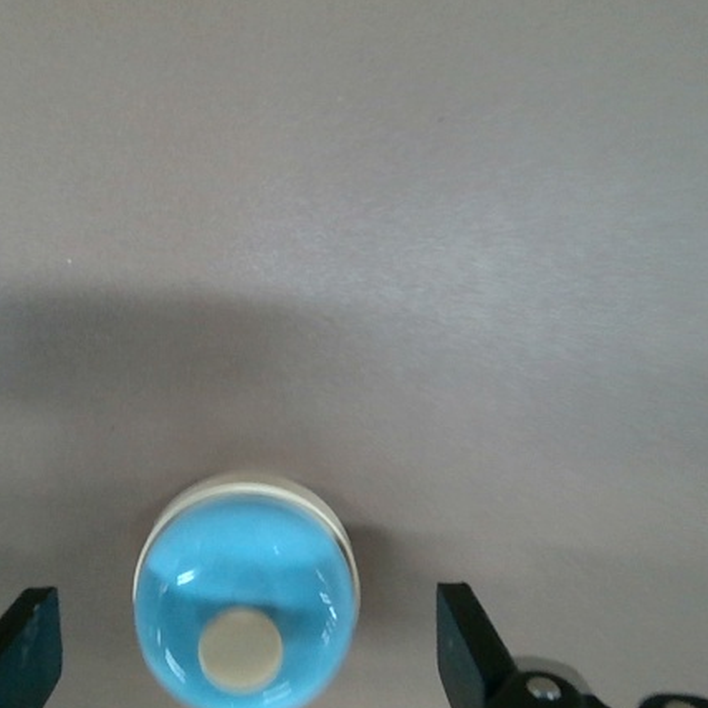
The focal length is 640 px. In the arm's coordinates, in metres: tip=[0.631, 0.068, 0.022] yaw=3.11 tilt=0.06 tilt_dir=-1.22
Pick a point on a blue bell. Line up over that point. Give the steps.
Blue bell: at (247, 619)
Going straight down, the gripper lands at: (247, 596)
Offset right in the picture ≈ 0.001 m
Offset up in the picture ≈ -0.001 m
Picture right, in the arm's axes = (cos(yaw), sin(yaw)) = (cos(3.11), sin(3.11)) = (-1.000, 0.032)
Picture up, in the arm's axes = (-sin(yaw), cos(yaw)) = (-0.032, -1.000)
Move = offset right · picture right + offset up · picture up = 0.001 · (-1.000, 0.032) + (-0.001) · (-0.032, -1.000) = (-0.001, 0.001) m
Goal = tip + move = (0.631, 0.068) + (-0.001, 0.001) = (0.630, 0.069) m
Length of the move = √((-0.001)² + 0.001²) = 0.001 m
Lined up to begin with (within 0.02 m)? 0.001 < 0.02, so yes
